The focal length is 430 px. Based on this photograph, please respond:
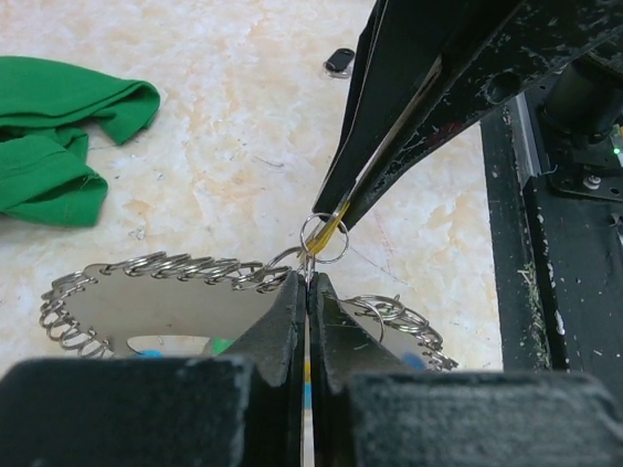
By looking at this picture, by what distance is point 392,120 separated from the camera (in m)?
0.13

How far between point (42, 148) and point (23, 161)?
17mm

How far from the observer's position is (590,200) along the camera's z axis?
0.37 metres

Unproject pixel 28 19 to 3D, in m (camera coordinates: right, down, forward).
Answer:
(-0.315, -0.238, 0.469)

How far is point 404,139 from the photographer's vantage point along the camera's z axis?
0.13 meters

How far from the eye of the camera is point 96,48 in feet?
1.47

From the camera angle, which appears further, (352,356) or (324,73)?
(324,73)

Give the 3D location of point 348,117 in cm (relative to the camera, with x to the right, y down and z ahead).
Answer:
(1.4, -4.5, 16.8)

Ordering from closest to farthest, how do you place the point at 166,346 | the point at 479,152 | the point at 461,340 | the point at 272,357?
1. the point at 272,357
2. the point at 166,346
3. the point at 461,340
4. the point at 479,152

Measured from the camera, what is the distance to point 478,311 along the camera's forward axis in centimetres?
30.3

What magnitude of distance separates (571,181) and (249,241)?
0.28 metres

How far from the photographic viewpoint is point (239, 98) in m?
0.42

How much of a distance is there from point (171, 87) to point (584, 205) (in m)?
0.39

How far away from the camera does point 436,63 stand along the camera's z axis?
4.52 inches

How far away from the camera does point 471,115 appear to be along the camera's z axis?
0.12 metres

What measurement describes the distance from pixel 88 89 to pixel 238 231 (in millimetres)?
187

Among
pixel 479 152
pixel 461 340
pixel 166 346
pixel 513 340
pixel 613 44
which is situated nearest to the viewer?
pixel 166 346

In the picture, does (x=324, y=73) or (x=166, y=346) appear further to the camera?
(x=324, y=73)

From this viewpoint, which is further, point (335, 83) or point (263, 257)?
point (335, 83)

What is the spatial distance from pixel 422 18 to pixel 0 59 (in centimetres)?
41.7

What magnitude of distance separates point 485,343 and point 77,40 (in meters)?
0.49

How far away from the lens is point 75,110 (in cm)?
35.0

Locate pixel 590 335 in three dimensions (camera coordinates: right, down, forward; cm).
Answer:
(19.2, 7.0, 29.7)
